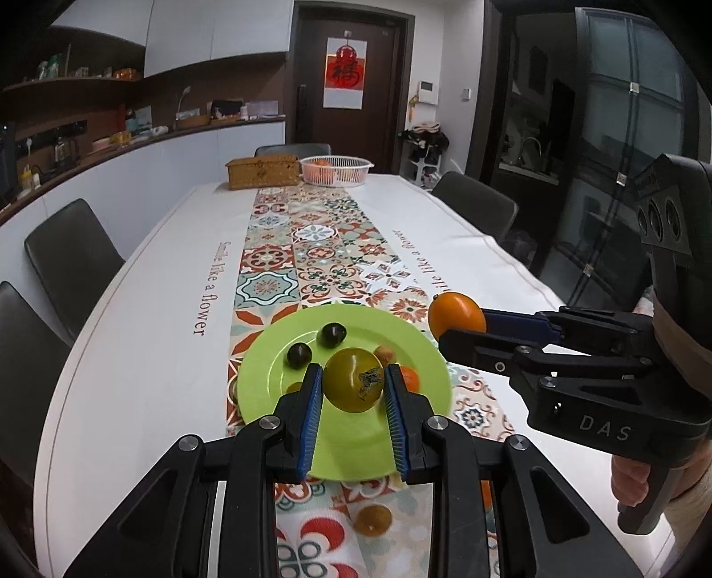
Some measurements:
<question>So how far away from us is the spot at pixel (179, 429) in this picture, in millimeters?</question>
<answer>216</answer>
<question>quick q: the spot at pixel (462, 218) under 1000 mm from the cam? Reply YES or NO.</question>
<answer>YES</answer>
<question>distance from the spot at pixel (462, 218) to the spot at pixel (179, 429), in millimeters?</question>
<answer>835</answer>
<question>From the camera's viewpoint, is the spot at pixel (432, 78) closer in than the spot at pixel (516, 273)? Reply YES or NO.</question>
<answer>NO</answer>
<question>From the camera, how far is the spot at pixel (303, 461), in millimeters?</question>
<answer>70</answer>
<question>From this vantage point, how far off is the spot at pixel (404, 204), in millimeters?</question>
<answer>781</answer>
<question>Please tell me the depth of the spot at pixel (417, 449) as seen from the camera. Use millimeters.</question>
<answer>72</answer>
<question>For the log: distance between the spot at pixel (516, 273) and the spot at pixel (303, 461), in millimeters?</question>
<answer>587</answer>
